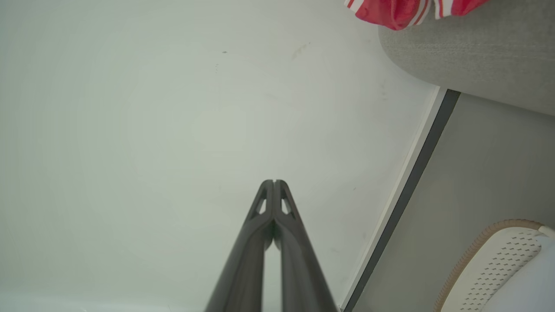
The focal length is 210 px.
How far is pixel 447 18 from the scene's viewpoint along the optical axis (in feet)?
0.656

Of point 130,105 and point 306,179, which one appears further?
point 306,179

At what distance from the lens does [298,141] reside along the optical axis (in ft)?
1.913

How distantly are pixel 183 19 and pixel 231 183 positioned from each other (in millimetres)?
413

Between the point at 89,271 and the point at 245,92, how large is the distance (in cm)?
89.3

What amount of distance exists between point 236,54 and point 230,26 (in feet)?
0.182

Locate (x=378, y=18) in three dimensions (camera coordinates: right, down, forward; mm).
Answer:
(103, -155, 207)

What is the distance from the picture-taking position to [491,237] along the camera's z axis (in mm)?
319

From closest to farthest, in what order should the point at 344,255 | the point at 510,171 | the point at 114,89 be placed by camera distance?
the point at 510,171 → the point at 114,89 → the point at 344,255

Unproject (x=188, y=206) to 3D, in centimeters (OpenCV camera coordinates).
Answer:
(-27.6, 10.7, 67.1)

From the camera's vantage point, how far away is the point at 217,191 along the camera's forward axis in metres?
0.648

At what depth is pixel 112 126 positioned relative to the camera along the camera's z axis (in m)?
0.535

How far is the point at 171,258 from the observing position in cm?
77.9

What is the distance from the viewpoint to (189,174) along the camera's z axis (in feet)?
2.021

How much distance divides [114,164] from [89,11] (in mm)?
360

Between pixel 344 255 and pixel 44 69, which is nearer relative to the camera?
pixel 44 69

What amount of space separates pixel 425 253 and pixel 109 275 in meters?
1.115

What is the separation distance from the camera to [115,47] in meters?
0.450

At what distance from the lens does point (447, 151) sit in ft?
1.873

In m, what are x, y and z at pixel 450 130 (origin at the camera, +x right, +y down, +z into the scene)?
(0.478, -0.116, 0.565)

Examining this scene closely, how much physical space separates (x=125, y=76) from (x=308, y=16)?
0.431 m

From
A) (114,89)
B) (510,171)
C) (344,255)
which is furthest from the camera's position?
(344,255)
